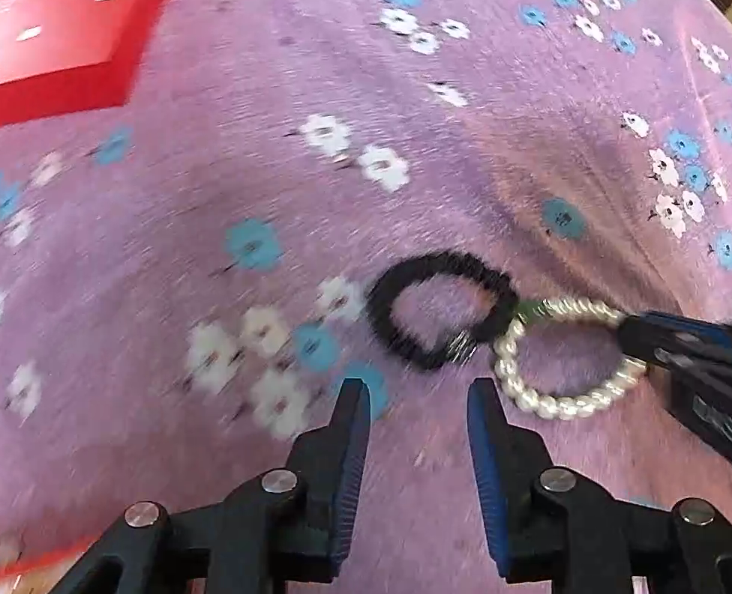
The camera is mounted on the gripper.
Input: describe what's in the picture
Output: A black gripper is over a flower-patterned cloth with a dark fuzzy band and a beaded bracelet lying side by side, another black gripper reaching in from the right, and part of a red object in the top left corner.
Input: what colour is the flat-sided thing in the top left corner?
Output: It's red.
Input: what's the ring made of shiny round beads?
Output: a pearl-style bracelet
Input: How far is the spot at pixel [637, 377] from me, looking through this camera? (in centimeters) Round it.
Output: The distance from the camera to the spot at pixel [637, 377] is 19 cm.
